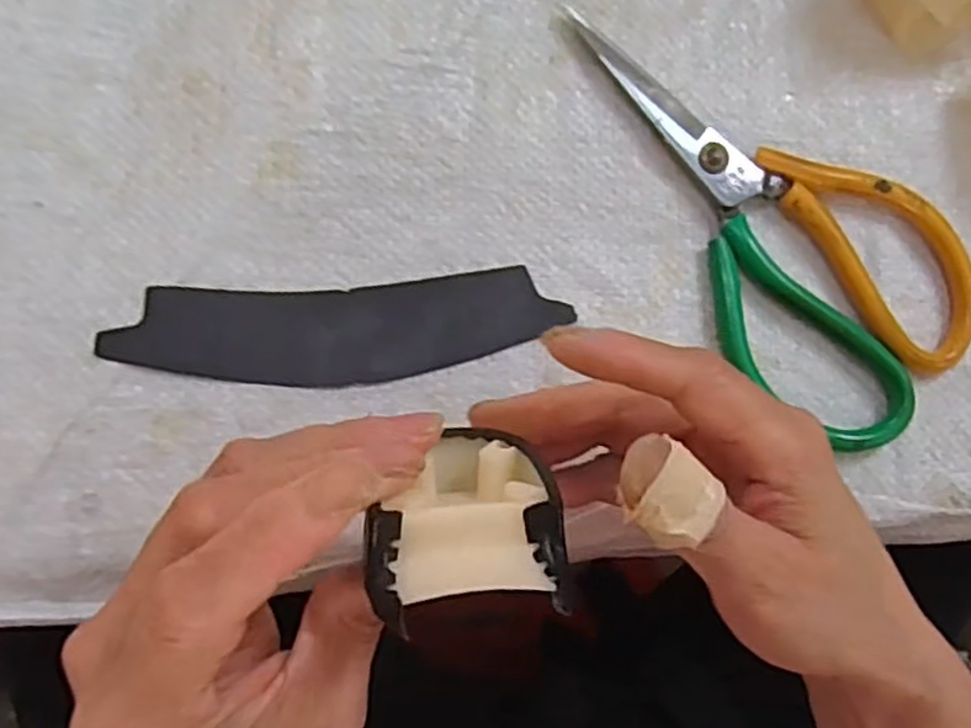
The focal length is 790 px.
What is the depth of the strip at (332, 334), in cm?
27.8
